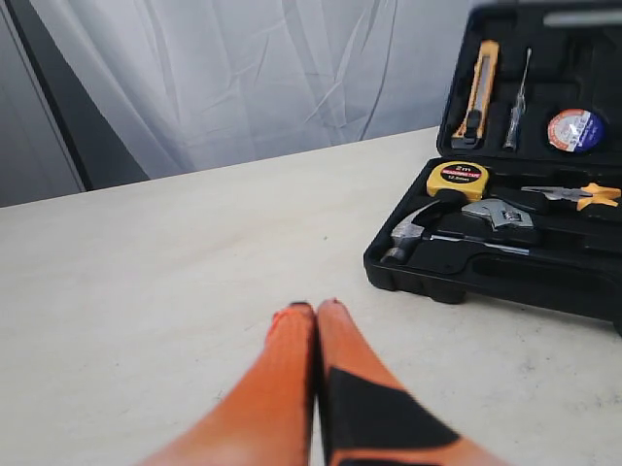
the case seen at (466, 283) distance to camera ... 373 mm
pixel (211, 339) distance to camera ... 400 mm
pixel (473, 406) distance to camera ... 316 mm
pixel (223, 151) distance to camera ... 813 mm
